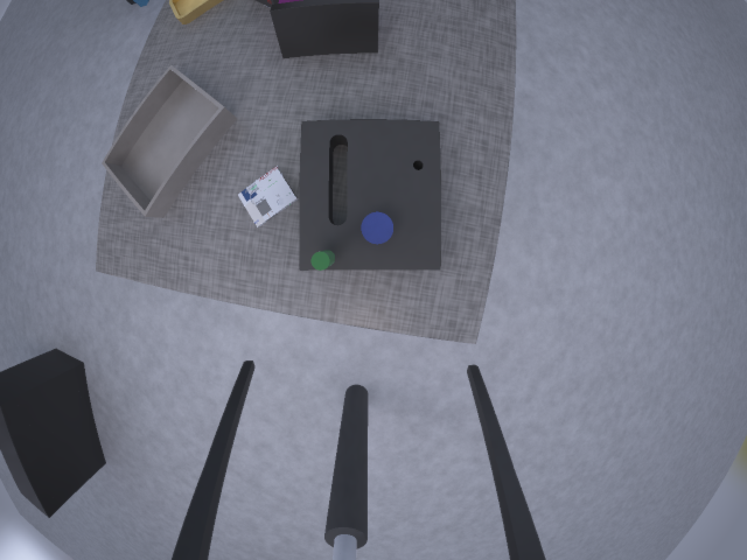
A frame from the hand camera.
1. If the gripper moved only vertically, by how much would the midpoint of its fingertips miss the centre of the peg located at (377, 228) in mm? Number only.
73
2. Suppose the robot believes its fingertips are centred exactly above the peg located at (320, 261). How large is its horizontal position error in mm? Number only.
61
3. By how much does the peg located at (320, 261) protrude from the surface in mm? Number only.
56
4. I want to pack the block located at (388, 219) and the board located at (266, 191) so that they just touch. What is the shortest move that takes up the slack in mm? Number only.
11
